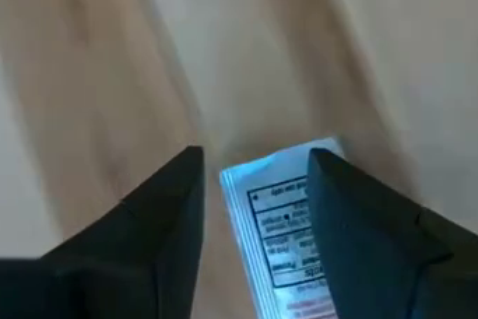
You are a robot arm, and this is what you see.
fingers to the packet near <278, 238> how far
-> 1.5 cm.
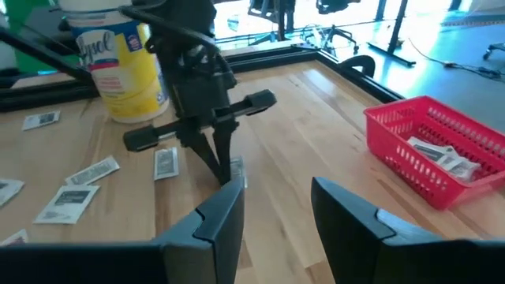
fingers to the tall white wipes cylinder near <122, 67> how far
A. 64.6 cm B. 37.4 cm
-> B. 37.4 cm
